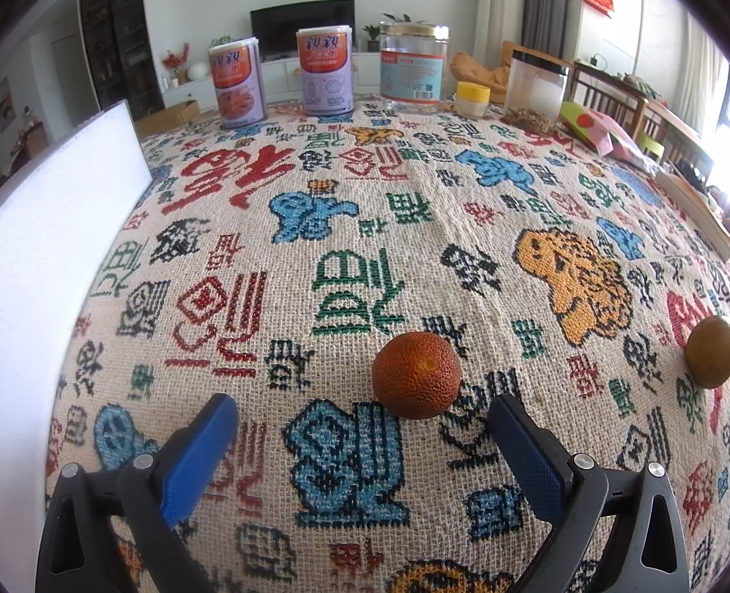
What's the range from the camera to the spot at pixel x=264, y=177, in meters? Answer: 0.223m
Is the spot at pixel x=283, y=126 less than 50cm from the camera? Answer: Yes
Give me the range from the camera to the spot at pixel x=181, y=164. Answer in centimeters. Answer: 26.0cm
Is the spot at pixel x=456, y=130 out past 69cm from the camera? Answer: No
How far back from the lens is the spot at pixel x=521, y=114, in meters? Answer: 0.324m
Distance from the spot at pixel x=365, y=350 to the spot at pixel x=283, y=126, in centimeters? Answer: 29.5cm
